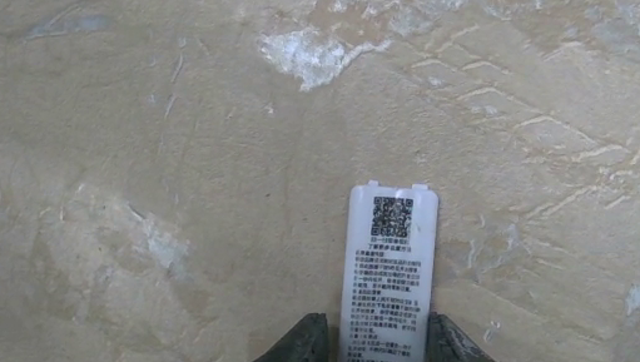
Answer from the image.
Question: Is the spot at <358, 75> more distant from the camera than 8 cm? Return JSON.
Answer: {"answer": true}

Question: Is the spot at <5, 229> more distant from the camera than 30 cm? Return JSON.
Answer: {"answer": false}

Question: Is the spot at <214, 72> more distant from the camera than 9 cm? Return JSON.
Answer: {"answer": true}

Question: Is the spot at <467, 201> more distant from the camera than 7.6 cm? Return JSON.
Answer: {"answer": true}

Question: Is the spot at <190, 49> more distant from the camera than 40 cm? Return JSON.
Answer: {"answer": false}

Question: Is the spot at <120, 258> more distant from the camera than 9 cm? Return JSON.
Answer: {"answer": true}

